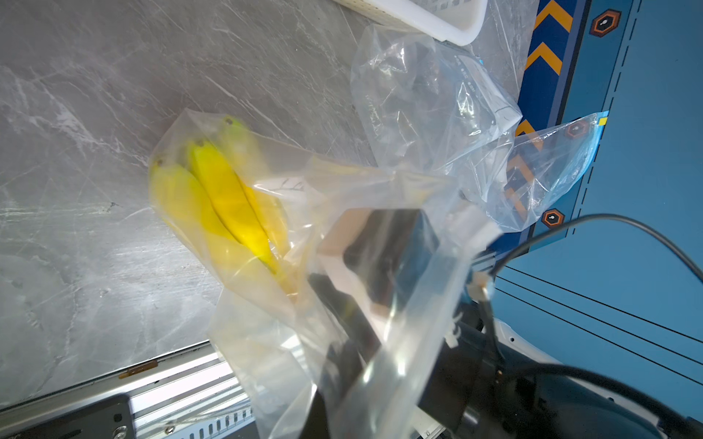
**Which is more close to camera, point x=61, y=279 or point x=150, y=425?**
Point x=61, y=279

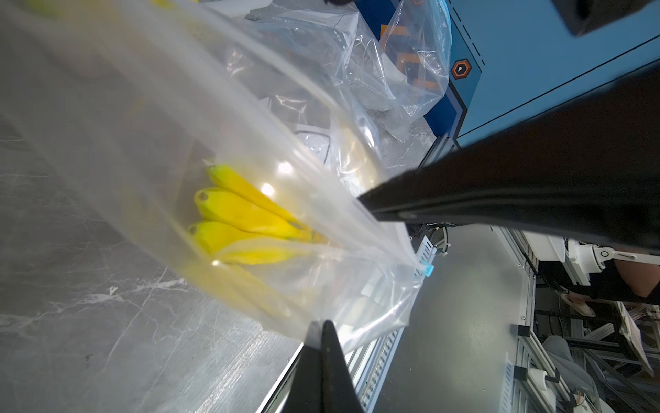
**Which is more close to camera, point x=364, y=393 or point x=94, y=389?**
Point x=94, y=389

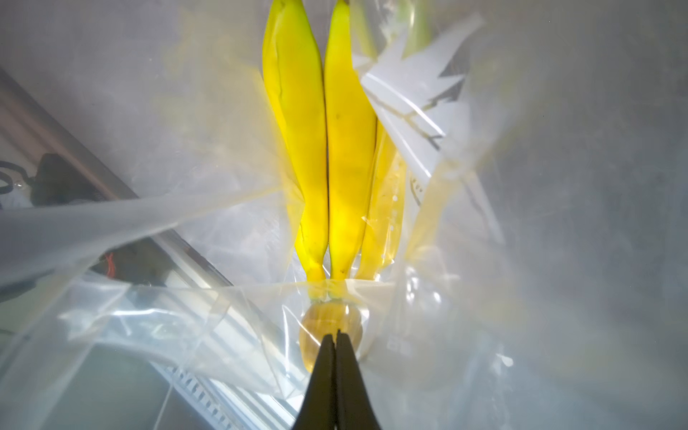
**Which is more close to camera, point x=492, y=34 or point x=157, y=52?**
Point x=492, y=34

